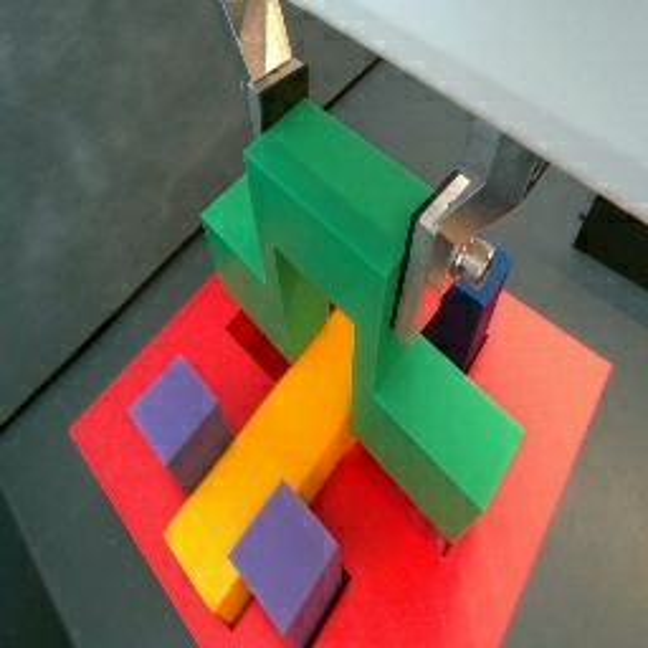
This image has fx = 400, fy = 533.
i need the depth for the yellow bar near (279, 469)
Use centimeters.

The distance from the camera to the yellow bar near (279, 469) is 18.9 centimeters.

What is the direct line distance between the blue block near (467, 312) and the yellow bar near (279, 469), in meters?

The yellow bar near (279, 469) lies at a distance from the blue block near (467, 312) of about 0.109 meters.

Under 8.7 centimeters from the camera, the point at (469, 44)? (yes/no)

yes

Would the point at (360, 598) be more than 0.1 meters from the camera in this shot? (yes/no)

yes

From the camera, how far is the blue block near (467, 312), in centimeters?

Looking through the camera, the blue block near (467, 312) is about 19.8 centimeters away.

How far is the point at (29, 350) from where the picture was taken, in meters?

The point at (29, 350) lies at roughly 0.307 meters from the camera.

